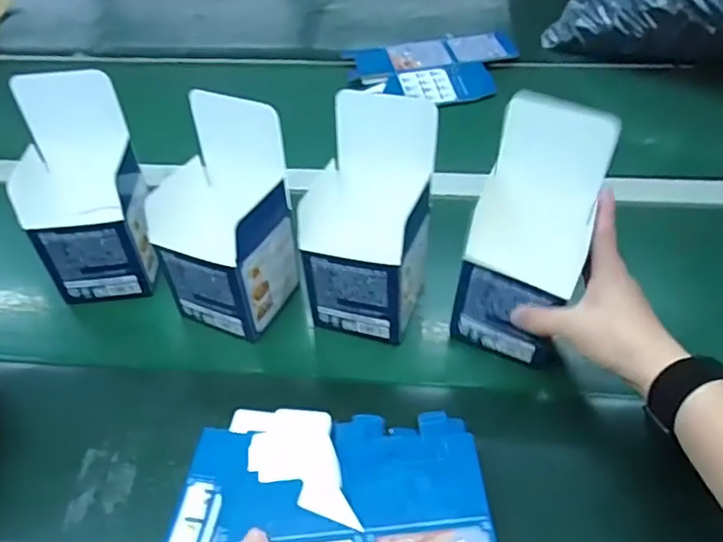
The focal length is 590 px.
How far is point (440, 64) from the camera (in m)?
0.815
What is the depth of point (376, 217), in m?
0.438
